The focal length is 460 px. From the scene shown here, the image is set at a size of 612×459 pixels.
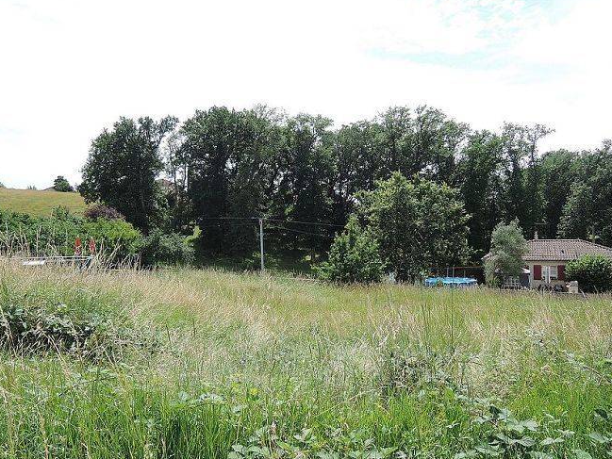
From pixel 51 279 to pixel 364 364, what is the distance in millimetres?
5194

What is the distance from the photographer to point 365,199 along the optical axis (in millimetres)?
33192

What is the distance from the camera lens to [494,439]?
316 cm

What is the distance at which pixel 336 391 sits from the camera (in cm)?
386

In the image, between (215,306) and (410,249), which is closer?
(215,306)

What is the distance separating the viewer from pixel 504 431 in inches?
123

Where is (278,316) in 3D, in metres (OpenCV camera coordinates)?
(-0.56, 1.79, 9.64)

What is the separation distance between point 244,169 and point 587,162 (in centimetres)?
3929

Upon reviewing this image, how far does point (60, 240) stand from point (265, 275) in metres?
9.58

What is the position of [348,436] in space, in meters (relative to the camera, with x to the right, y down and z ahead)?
(0.27, 1.34, 3.02)

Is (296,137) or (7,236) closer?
(7,236)

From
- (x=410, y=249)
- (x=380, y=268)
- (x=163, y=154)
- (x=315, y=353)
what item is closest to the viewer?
(x=315, y=353)

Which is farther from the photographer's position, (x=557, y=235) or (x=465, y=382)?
(x=557, y=235)

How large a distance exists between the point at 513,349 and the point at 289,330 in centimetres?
374

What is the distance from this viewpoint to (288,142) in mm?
51150

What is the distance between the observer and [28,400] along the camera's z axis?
318 centimetres

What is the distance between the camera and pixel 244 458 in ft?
9.14

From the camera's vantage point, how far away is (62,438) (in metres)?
2.75

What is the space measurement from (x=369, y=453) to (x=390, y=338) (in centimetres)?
219

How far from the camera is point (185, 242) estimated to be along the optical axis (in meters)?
40.7

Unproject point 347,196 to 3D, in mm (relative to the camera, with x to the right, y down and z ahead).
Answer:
(4737, -3785, 52523)

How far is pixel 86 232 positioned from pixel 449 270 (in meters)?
22.5

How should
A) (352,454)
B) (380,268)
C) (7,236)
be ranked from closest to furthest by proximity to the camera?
(352,454), (7,236), (380,268)
